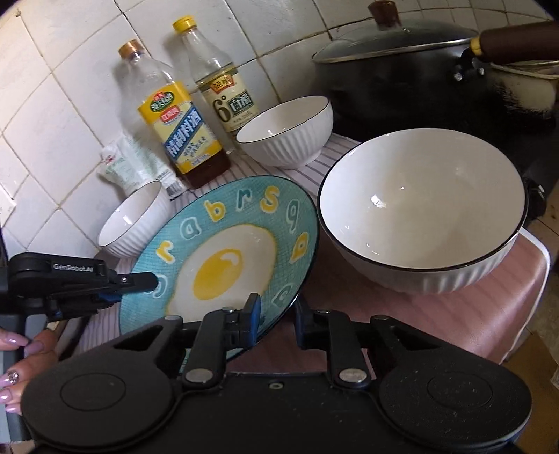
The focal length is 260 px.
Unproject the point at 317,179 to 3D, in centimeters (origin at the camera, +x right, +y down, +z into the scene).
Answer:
(4.3, -6.6, 26.3)

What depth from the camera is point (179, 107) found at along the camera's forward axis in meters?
0.311

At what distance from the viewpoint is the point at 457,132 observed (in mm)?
128

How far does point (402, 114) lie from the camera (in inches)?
9.43

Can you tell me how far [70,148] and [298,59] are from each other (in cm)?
42.8

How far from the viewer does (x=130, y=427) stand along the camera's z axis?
0.036 m

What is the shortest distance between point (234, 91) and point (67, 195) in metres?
0.346

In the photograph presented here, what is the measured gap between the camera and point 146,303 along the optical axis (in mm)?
216

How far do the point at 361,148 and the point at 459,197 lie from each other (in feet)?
0.238

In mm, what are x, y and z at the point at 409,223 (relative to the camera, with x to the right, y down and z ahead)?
(87, -13, 155)

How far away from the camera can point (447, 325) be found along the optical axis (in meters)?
0.114

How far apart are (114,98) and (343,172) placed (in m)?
0.390

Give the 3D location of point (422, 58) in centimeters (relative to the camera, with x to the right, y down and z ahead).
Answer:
(14.5, -18.1, 17.8)

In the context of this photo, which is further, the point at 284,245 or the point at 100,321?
the point at 100,321

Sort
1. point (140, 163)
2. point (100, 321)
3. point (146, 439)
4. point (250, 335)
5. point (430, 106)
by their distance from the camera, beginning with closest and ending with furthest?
point (146, 439) < point (250, 335) < point (430, 106) < point (100, 321) < point (140, 163)

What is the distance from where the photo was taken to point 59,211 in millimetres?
367

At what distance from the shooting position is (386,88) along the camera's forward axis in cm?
22.4

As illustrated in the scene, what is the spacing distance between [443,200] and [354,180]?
0.062 m

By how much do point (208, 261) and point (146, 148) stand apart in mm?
257

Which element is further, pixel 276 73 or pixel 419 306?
pixel 276 73

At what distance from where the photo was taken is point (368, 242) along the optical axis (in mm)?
152

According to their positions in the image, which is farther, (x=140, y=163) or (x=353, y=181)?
(x=140, y=163)

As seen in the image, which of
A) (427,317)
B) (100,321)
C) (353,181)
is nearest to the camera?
(427,317)
